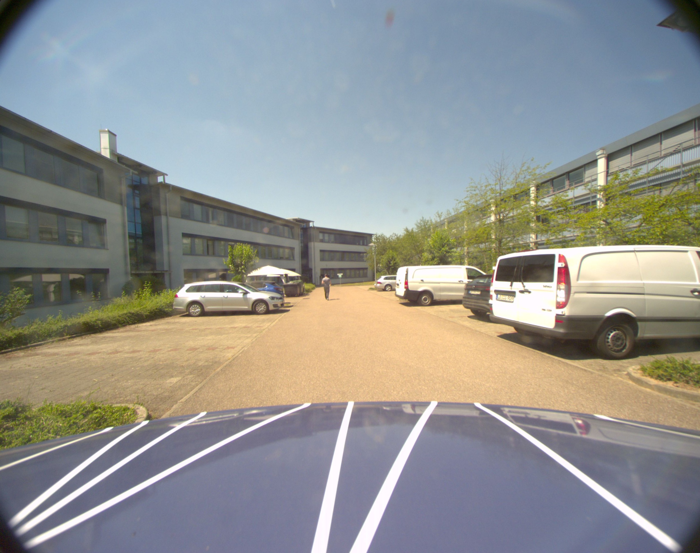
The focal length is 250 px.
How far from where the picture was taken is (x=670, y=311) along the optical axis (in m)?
4.00

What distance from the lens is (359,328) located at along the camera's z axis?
7.69 metres

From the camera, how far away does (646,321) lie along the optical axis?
394cm

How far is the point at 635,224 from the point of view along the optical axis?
9.06 meters

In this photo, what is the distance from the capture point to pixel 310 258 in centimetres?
4179

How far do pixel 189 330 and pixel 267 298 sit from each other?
3.21 m

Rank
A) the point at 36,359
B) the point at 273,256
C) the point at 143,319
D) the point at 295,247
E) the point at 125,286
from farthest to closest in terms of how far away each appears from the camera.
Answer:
the point at 295,247, the point at 273,256, the point at 125,286, the point at 143,319, the point at 36,359

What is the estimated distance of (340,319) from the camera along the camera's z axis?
31.0ft

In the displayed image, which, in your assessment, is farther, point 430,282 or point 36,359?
point 430,282

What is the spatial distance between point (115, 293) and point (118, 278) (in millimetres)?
1020

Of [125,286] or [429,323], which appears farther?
[125,286]

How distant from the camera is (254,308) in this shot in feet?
34.0

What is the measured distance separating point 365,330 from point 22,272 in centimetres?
1670

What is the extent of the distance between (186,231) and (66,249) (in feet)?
29.3

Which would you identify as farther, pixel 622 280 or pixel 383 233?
pixel 383 233

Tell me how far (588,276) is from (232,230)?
28.6 meters

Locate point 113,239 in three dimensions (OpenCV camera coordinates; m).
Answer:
(-15.86, -2.66, 16.37)

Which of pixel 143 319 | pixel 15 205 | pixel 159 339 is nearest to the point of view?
pixel 159 339

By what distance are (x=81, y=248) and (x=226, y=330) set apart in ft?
45.7

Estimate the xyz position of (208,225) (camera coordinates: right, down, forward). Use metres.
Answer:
(-13.95, -5.24, 23.99)

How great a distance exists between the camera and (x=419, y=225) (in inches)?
1364

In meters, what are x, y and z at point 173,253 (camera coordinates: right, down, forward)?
(-15.14, -2.17, 20.94)

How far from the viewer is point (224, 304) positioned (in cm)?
1025
